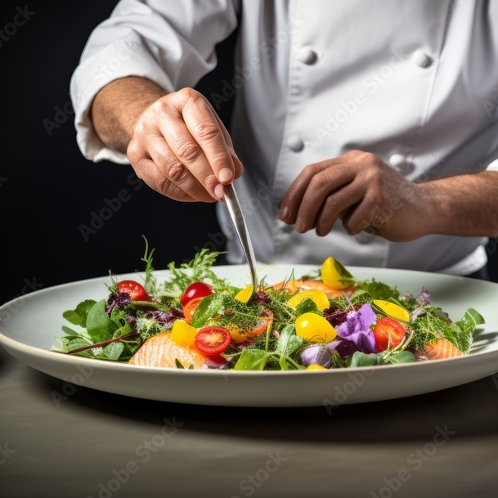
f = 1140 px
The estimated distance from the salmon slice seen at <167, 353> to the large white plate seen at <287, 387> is 132 mm.
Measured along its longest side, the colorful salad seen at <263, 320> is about 329 mm.
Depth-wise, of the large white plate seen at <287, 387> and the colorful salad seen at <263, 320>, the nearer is the large white plate.
